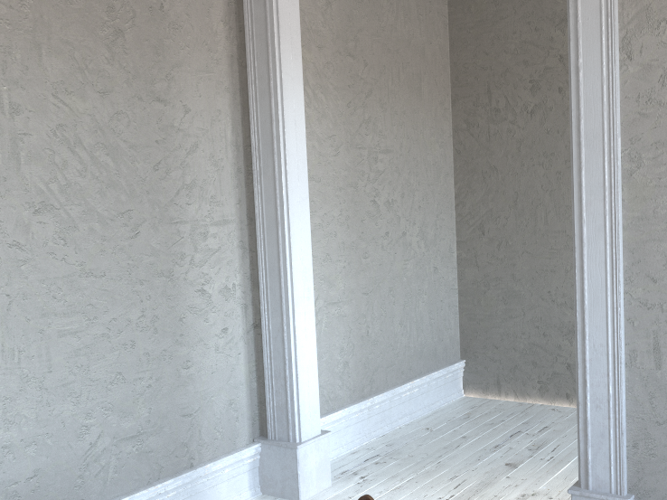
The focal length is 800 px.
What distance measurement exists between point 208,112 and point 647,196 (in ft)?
7.22

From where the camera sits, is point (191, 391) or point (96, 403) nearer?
point (96, 403)

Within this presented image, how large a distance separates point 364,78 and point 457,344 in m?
2.27

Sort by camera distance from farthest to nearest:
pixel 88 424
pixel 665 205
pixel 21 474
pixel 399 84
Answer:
pixel 399 84, pixel 88 424, pixel 21 474, pixel 665 205

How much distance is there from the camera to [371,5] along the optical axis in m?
5.33

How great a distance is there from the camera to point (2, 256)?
3250mm

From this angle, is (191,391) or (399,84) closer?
(191,391)

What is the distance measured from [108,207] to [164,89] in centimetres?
67

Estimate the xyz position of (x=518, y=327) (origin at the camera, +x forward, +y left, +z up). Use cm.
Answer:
(599, -140, -59)

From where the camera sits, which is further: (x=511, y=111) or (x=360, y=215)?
(x=511, y=111)

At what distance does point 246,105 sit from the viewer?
14.2ft

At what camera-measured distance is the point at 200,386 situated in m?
4.08

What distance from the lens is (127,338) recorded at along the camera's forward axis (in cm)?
373

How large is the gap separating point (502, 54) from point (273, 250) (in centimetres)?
271

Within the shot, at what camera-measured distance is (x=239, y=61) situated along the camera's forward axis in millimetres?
4321

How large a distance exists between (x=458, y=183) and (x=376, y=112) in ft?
3.79

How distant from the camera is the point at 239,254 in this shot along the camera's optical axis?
4316 mm

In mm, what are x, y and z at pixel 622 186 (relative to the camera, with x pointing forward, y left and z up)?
(3152, -1162, 256)

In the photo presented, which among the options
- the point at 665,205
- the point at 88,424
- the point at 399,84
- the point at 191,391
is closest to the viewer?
the point at 665,205

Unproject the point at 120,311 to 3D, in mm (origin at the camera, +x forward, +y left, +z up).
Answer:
(3696, 957, -279)

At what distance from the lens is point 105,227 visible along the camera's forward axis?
364 centimetres

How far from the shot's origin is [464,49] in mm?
6098

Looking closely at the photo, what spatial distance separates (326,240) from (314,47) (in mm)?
1160
